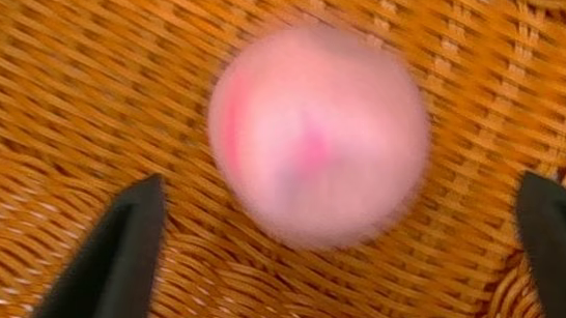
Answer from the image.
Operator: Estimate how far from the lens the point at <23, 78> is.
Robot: 10.0 in.
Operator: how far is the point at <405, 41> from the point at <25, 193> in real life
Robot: 5.7 in.
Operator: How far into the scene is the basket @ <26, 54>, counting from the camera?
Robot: 10.0 in.
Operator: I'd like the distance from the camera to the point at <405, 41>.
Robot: 9.5 in.
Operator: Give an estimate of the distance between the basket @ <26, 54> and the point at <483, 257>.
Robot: 7.3 in.
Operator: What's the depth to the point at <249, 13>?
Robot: 9.7 in.
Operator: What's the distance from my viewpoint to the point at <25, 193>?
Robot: 9.2 in.
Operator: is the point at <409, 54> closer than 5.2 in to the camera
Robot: Nope.
